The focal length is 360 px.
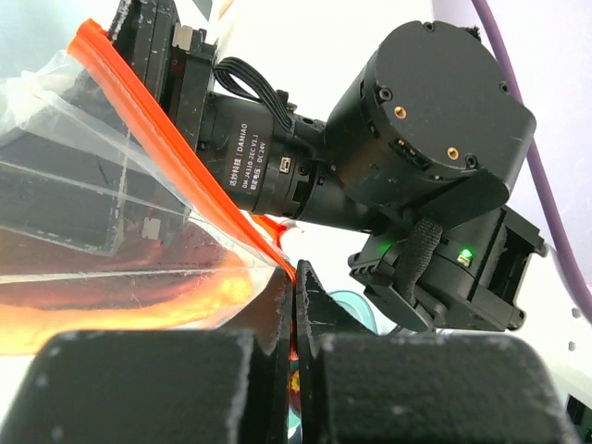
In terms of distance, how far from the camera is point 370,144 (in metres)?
0.134

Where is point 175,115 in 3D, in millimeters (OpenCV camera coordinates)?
(-46, -40, 138)

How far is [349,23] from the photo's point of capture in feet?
1.487

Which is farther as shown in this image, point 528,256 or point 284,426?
point 528,256

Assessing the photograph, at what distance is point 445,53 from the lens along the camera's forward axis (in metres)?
0.134

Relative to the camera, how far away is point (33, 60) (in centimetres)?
24.7

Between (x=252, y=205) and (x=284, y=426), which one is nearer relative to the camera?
(x=284, y=426)

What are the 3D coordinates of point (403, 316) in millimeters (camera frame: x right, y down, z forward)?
(56, 50, 188)

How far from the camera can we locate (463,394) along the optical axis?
0.032 meters

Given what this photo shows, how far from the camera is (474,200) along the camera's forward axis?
140 mm

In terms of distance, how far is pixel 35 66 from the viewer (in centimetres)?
24.8

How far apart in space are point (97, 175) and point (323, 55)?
361mm

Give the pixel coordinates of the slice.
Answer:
(140,305)

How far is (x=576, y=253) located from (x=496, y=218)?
0.615 m

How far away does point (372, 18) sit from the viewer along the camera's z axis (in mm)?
483

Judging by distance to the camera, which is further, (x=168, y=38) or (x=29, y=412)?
(x=168, y=38)

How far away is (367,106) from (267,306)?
78 millimetres

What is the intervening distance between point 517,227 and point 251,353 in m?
0.186
